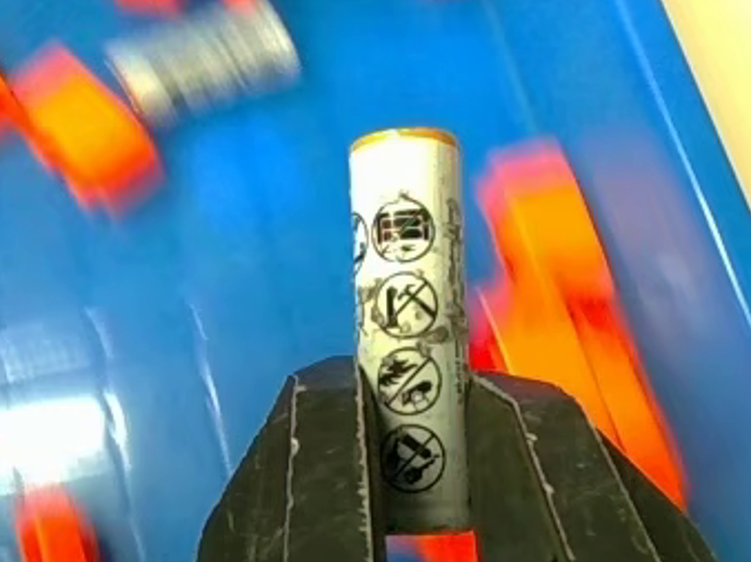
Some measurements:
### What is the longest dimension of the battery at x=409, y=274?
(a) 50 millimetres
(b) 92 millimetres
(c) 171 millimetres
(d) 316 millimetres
a

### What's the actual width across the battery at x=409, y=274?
13 millimetres

